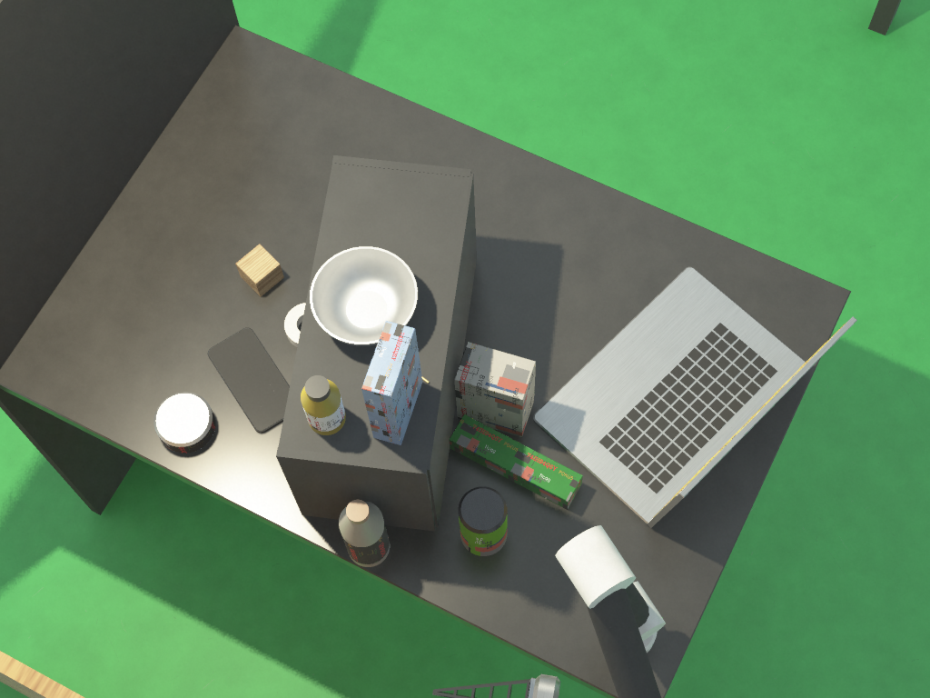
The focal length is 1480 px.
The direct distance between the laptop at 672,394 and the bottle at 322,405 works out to 1.9 ft.
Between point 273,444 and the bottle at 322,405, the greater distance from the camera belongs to point 273,444.
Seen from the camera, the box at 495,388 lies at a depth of 6.6 ft.
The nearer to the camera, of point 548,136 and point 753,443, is point 753,443.
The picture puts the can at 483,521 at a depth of 6.5 ft.
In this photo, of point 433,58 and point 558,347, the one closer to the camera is point 558,347.
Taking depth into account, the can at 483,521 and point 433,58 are 4.9 ft apart.
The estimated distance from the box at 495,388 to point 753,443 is 1.3 ft.
